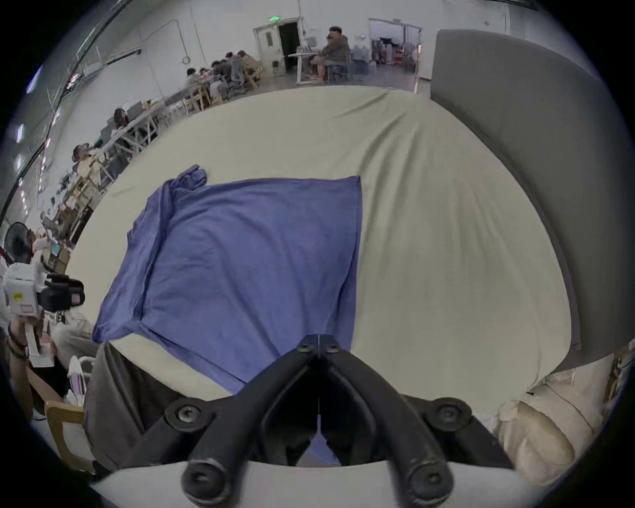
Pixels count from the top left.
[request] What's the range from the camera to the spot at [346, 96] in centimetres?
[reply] Estimated at 67.8 cm.
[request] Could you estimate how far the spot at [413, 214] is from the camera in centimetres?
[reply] 28.8 cm, roughly.
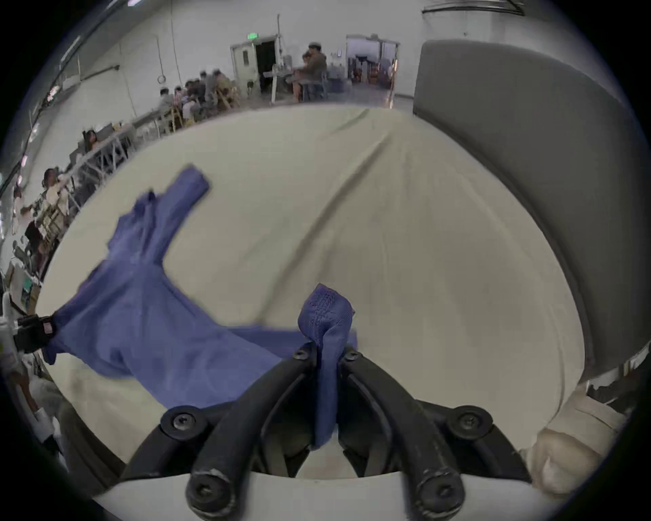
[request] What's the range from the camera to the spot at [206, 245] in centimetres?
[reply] Estimated at 25.6 cm.
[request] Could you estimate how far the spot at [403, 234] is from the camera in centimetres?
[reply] 26.7 cm, roughly.
